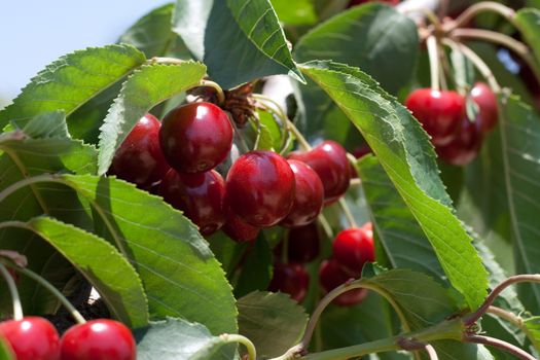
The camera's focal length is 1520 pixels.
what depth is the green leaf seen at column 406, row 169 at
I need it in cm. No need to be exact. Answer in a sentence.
The distance from the camera to the green leaf seen at column 406, row 169 is 47cm.
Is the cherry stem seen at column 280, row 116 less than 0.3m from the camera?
no
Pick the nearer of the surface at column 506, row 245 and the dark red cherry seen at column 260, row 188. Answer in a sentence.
For the surface at column 506, row 245 versus the dark red cherry seen at column 260, row 188, closer to the camera is the dark red cherry seen at column 260, row 188.
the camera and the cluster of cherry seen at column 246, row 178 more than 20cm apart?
yes
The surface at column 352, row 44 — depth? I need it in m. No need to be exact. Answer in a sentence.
The surface at column 352, row 44 has a depth from the camera of 0.65m.
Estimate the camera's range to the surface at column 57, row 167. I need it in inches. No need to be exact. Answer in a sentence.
In camera coordinates, the surface at column 57, row 167 has a depth of 17in.
